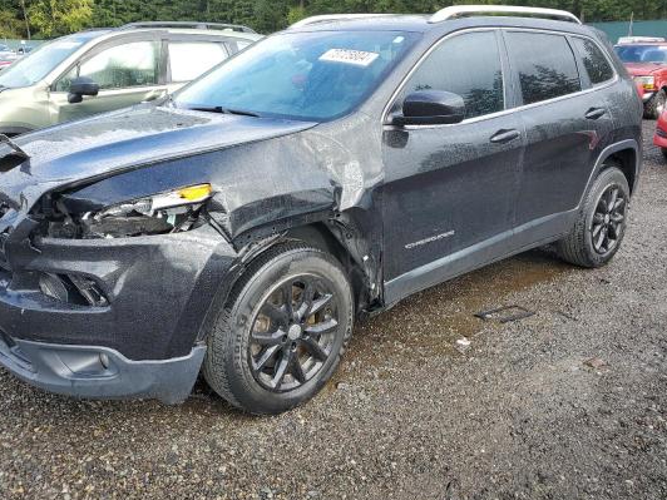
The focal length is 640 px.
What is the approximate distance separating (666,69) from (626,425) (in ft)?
44.6

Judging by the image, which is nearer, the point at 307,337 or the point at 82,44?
the point at 307,337

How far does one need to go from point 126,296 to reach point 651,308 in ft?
11.2

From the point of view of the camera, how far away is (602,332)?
12.9 ft

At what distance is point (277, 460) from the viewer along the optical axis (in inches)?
104

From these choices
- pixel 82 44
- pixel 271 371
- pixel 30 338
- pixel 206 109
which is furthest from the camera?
pixel 82 44

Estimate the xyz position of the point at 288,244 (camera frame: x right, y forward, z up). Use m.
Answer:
(-0.20, 2.81, 0.02)

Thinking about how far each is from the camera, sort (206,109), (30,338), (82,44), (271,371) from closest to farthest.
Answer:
(30,338) < (271,371) < (206,109) < (82,44)

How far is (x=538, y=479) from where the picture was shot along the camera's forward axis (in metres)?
2.58

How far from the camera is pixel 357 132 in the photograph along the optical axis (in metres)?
3.03

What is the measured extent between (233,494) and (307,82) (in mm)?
2082

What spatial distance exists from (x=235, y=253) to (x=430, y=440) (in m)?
1.17

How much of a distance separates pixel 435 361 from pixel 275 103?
1.62 m

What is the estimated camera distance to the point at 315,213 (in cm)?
281

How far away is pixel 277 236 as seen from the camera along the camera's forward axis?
2722mm

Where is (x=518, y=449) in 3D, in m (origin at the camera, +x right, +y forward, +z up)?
(0.78, 2.77, -0.84)

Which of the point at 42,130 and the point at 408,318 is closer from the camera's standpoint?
the point at 42,130

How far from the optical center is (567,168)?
430 centimetres

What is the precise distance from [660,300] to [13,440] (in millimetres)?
3970

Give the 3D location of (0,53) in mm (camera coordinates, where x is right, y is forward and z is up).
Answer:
(-22437, 42385, 13261)

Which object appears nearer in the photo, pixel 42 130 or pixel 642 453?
pixel 642 453

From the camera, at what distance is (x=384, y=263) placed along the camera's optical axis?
10.5 ft

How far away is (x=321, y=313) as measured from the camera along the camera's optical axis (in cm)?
302
